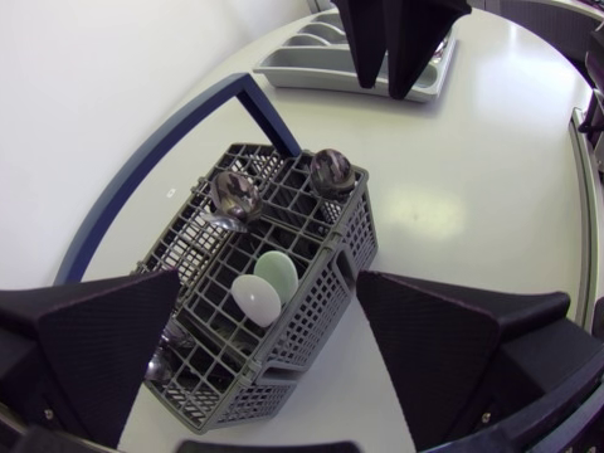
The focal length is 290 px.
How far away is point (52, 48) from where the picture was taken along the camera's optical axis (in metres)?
0.349

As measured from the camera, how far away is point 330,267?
0.197 metres

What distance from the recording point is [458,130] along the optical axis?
0.336 meters

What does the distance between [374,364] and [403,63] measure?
9.54 inches

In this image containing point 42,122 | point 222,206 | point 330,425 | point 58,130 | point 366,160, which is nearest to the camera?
point 222,206

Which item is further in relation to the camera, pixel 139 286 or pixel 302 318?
pixel 302 318

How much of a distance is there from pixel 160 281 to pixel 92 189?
676 millimetres

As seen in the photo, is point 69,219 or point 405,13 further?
point 69,219

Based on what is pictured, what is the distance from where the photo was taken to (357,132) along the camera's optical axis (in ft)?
1.289

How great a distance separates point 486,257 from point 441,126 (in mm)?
197

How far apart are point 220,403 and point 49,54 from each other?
0.725 metres

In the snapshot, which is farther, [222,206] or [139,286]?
[222,206]

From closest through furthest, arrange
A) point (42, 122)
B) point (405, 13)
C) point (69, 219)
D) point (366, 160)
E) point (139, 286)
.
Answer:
point (139, 286) → point (405, 13) → point (366, 160) → point (42, 122) → point (69, 219)

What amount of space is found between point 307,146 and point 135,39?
22.17 inches

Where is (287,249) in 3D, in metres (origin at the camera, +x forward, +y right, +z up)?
(0.192, -0.010, -0.016)

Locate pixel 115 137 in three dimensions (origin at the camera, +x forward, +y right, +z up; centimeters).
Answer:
(57.4, -46.2, 21.7)

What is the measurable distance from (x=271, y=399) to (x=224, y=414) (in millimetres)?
58

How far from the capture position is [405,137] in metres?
0.359

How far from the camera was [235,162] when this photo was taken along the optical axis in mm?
257

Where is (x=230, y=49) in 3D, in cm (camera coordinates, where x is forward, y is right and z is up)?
(78.5, -22.0, 57.9)

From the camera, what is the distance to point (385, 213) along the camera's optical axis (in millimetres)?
315

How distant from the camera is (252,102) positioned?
17.7 cm

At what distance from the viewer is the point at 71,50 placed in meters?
0.393
